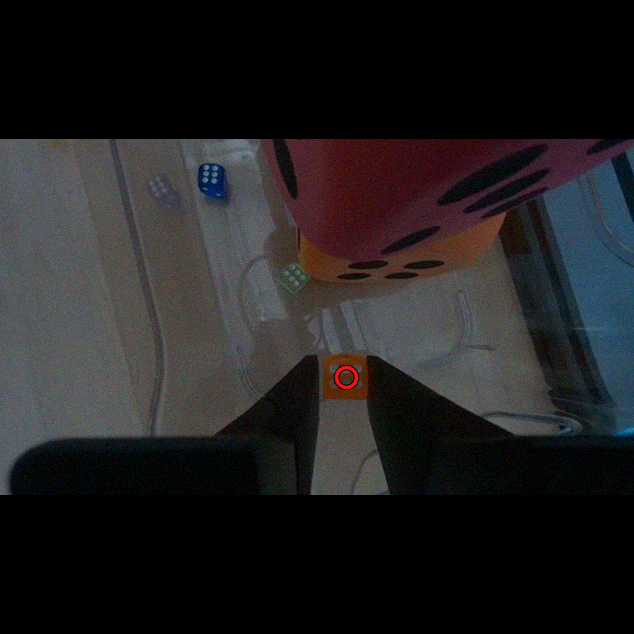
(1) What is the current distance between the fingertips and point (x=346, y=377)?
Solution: 11 mm
